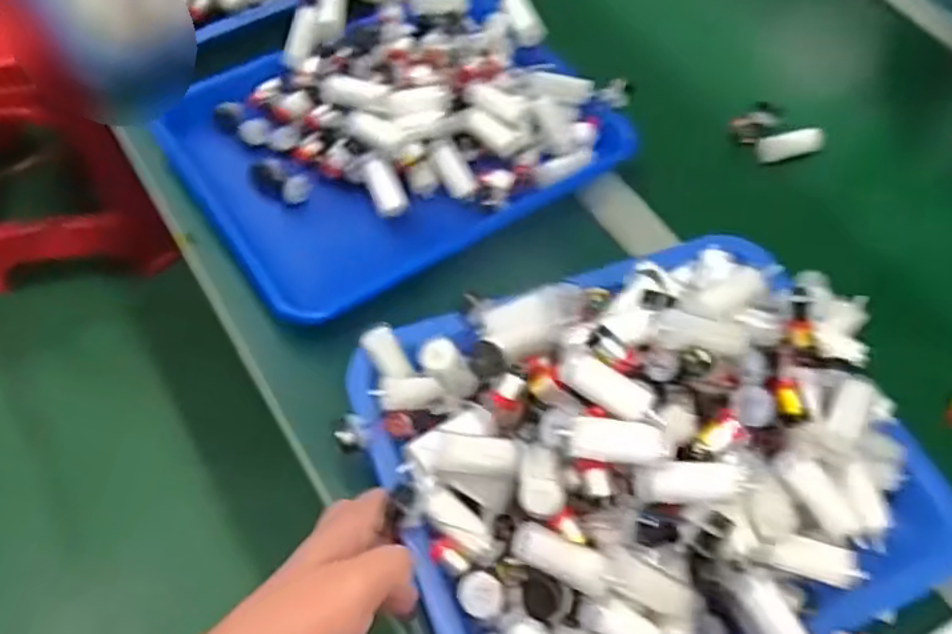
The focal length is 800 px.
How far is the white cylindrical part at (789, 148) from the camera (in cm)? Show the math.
Edge pixels: (755, 154), (824, 136)
Physical size ~ 6.2 cm
Size in the image = sqrt((824 - 755)**2 + (154 - 136)**2) = 71 px
Distance from the camera = focal length * physical size / size in the image = 800 * 6.2 / 71 = 69.9 cm
